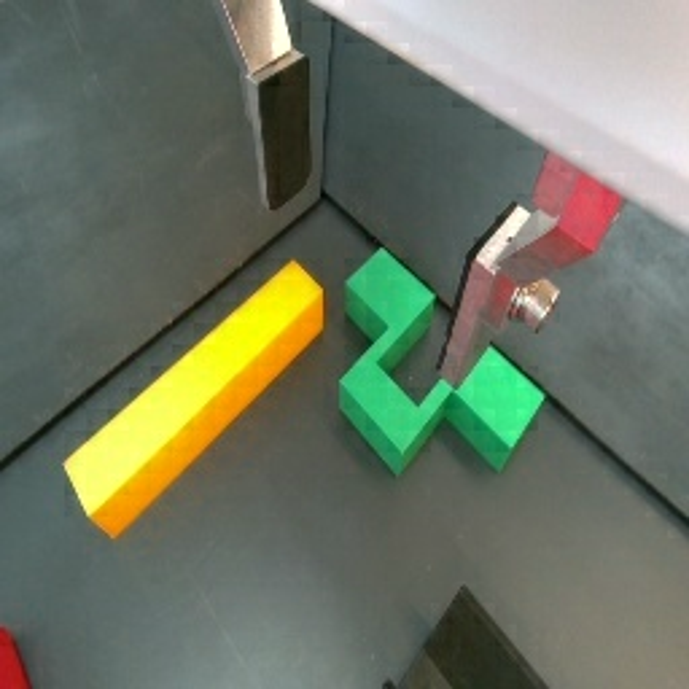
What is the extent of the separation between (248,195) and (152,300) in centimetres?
11.0

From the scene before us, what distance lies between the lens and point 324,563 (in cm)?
27.9

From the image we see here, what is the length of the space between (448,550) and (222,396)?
0.176 m

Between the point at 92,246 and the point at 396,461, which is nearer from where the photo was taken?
the point at 396,461

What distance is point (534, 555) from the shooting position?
0.281m

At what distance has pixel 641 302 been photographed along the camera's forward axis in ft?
0.864

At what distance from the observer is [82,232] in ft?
1.022

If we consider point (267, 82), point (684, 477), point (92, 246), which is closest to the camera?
point (267, 82)

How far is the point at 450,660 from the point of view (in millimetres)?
241

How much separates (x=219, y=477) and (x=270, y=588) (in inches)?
2.80

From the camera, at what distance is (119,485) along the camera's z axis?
266mm

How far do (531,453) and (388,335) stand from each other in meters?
0.126

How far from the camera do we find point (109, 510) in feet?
0.879

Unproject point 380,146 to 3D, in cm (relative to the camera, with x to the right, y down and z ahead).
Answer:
(3.9, -13.3, 37.1)

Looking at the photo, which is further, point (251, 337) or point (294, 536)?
point (251, 337)

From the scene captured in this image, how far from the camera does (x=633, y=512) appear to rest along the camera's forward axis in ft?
0.966

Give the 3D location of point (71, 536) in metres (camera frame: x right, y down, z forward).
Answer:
(-0.182, 0.098, 0.287)
